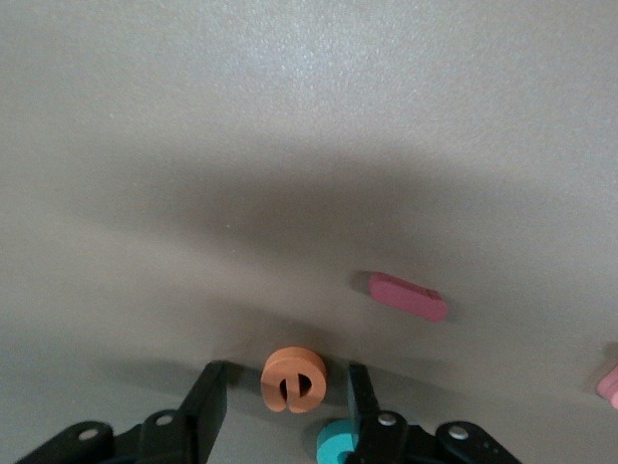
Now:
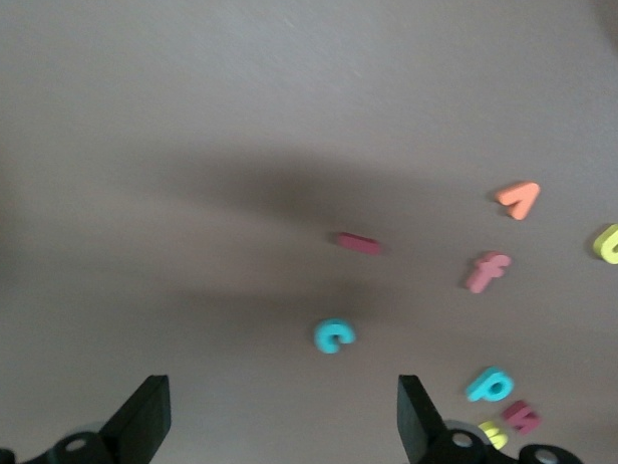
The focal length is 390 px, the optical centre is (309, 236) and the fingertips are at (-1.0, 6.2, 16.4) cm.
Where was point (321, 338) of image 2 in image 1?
[328, 453]
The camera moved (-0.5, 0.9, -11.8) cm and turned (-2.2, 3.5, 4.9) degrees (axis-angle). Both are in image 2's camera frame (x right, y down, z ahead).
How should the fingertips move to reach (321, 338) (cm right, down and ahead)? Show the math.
In image 1: (328, 453)
Lens distortion: small
With the camera's turn undone = (328, 453) rotated by (2.2, -3.5, -4.9) degrees = (321, 432)
Parallax in y = 432 - 338 = 94 px
Pixels from centre = 432 - 236 = 196 px
Depth = (focal length × move down - pixels from centre × move ahead) / parallax = (390 × 0.9 - 196 × (-11.8)) / 94 = (351 - (-2312.8)) / 94 = 2663.8 / 94 = 28.3 cm
Right of the camera = (x - centre x) × depth / focal length = (321 - 309) × 28.3 / 390 = 0.9 cm
Down from the camera = (y - centre y) × depth / focal length = (338 - 236) × 28.3 / 390 = 7.4 cm
From the fingertips = (right, down, depth) - fingertips = (0.9, 7.4, 28.3) - (-1.0, 6.2, 16.4) = (1.9, 1.2, 11.9) cm
If I closed now, would that point be between the fingertips? no
